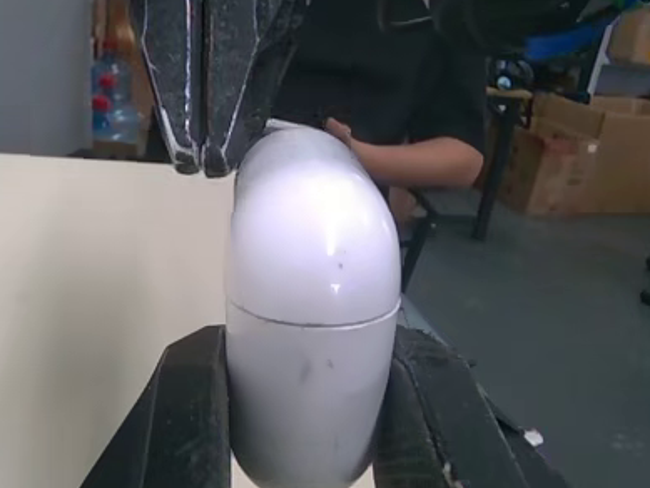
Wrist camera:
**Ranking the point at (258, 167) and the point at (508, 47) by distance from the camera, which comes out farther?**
The point at (508, 47).

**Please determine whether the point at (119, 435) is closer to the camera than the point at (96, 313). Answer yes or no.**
Yes.

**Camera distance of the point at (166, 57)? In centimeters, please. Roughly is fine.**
9cm.

